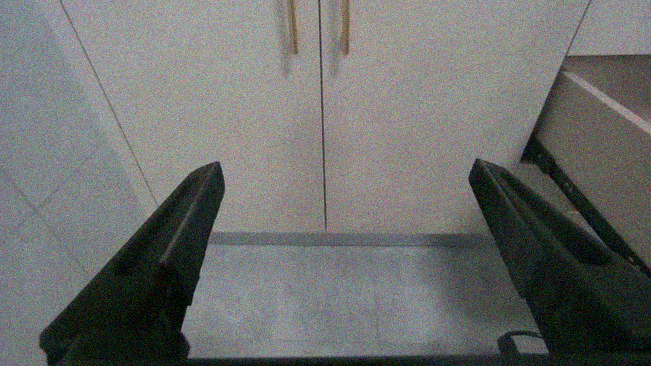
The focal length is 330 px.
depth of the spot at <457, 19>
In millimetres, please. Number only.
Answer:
525
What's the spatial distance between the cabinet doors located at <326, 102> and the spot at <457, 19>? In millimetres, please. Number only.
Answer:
253
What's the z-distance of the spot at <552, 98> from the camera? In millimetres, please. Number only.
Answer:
619
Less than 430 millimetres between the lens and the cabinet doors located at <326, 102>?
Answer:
nope
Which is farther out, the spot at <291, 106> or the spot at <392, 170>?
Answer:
spot at <392, 170>
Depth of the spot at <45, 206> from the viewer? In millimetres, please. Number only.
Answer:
545
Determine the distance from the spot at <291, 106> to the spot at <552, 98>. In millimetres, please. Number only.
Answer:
488
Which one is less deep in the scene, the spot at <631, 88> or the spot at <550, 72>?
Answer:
spot at <550, 72>
